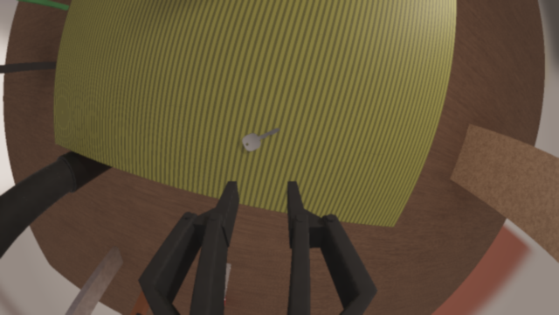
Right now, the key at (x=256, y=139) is 15.2 cm from the gripper tips.
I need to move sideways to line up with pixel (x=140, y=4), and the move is 20.8 cm left.
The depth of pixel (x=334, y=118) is 27.2 cm.
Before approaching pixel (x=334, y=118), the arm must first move 9.0 cm right and 0.3 cm up.
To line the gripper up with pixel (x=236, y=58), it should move 4.5 cm left and 8.6 cm up.
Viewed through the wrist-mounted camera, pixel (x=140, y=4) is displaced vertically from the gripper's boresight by 20.4 cm up.
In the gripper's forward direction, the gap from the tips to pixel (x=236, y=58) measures 16.9 cm.
